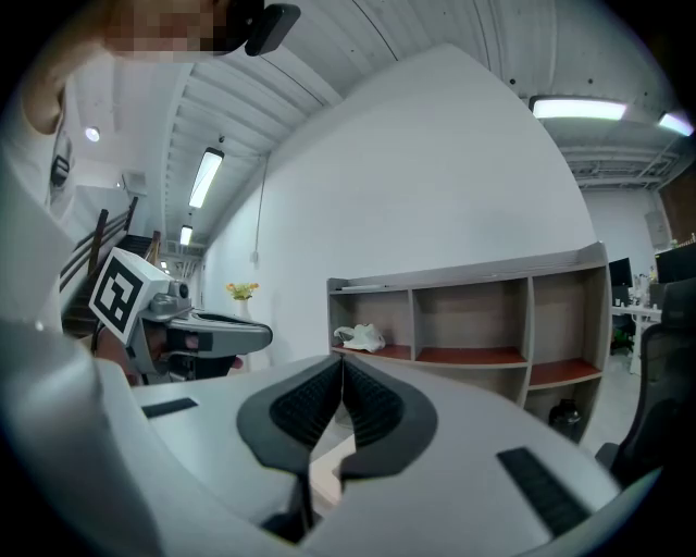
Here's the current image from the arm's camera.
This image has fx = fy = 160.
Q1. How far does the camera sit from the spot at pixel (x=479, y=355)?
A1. Its depth is about 365 millimeters.

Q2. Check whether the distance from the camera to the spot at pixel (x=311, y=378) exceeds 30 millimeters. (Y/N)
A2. Y.

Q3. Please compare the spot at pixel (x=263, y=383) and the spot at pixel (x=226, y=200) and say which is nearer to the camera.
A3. The spot at pixel (x=263, y=383), by the look of it.

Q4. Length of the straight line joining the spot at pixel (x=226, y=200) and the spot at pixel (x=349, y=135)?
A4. That's roughly 2660 millimeters.

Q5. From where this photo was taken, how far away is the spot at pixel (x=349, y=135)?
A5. Estimated at 830 millimeters.

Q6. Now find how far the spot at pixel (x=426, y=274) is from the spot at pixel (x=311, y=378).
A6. Straight line: 542 millimeters.

